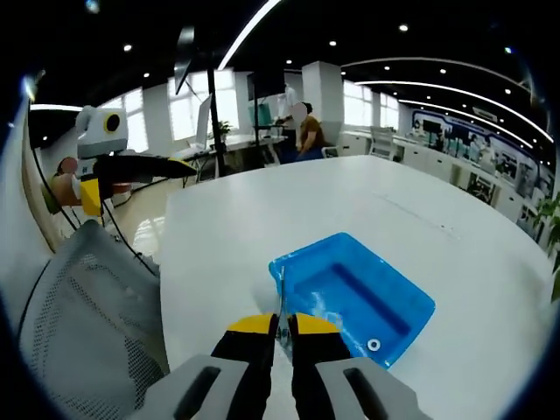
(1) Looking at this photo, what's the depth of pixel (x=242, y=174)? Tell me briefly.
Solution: Depth: 71.4 cm.
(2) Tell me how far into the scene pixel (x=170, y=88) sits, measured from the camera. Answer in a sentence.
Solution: I'd estimate 257.6 cm.
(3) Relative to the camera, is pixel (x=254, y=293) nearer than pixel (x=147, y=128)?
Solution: Yes
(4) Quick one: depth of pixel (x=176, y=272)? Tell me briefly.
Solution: About 26.6 cm.
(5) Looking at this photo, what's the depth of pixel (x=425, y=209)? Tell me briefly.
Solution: Depth: 40.8 cm.
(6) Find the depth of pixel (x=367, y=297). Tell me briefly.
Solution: Roughly 20.8 cm from the viewpoint.
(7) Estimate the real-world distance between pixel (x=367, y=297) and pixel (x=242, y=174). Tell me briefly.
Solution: Just about 64.4 cm.
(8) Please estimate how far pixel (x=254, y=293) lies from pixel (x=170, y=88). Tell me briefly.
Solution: Around 442.2 cm, point to point.
